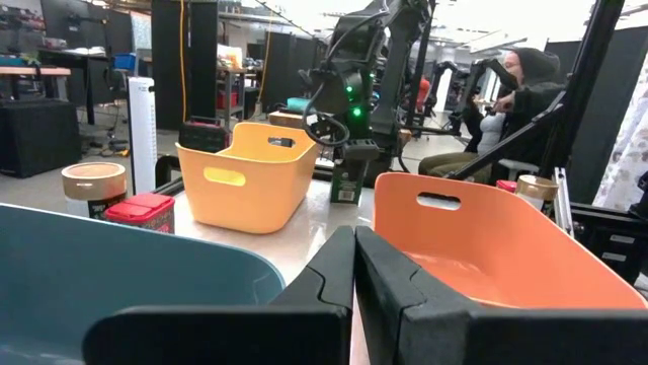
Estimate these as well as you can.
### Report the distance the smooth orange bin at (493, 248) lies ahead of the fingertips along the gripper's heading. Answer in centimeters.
28.6

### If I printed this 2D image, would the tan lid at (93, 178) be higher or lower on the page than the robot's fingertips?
Higher.

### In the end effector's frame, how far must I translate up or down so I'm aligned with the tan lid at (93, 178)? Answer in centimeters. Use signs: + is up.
-5.4

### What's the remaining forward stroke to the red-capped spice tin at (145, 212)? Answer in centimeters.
22.0

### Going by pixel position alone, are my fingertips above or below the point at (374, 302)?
Above.

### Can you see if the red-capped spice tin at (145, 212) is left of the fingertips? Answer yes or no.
Yes.

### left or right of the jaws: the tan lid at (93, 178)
left

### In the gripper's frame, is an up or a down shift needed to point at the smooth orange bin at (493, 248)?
down

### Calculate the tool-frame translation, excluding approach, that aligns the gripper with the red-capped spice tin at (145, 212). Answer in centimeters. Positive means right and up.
(-20.4, -9.0)

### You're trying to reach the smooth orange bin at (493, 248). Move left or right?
right

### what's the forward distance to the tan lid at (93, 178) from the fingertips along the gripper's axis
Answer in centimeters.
22.5

